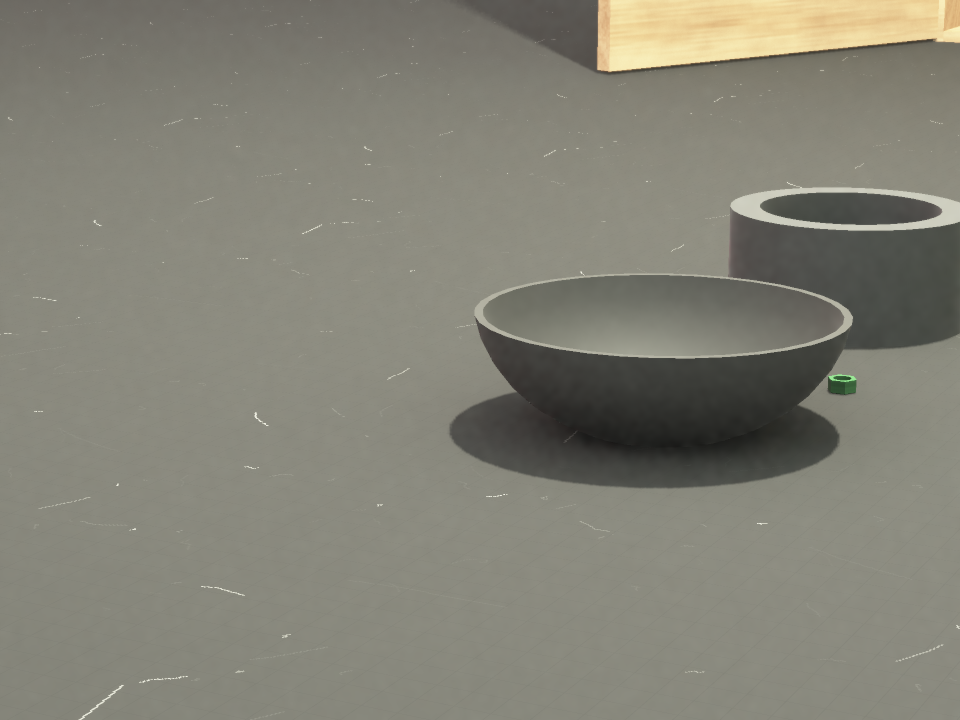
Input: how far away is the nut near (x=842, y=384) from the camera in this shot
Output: 860 millimeters
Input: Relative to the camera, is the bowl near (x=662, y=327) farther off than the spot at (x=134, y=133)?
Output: no
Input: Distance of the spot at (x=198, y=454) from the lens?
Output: 783 millimeters
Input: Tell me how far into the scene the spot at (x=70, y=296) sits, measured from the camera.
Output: 1022 millimeters
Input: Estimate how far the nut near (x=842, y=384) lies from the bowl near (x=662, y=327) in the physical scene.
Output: 70 millimeters
